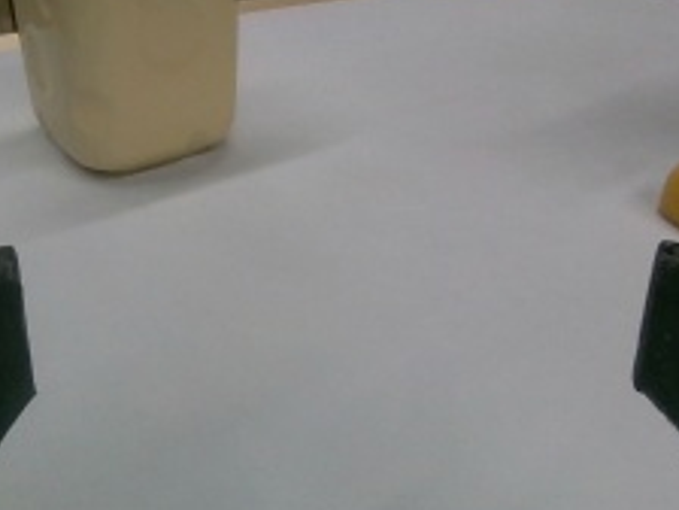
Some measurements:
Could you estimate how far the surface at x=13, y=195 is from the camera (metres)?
It's 0.266 m away.
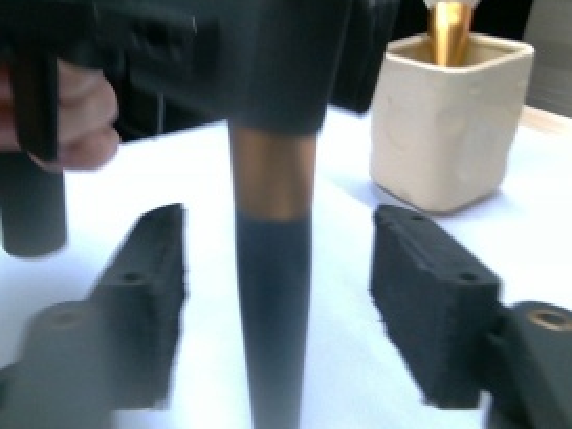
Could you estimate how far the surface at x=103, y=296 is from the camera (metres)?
It's 0.071 m away.
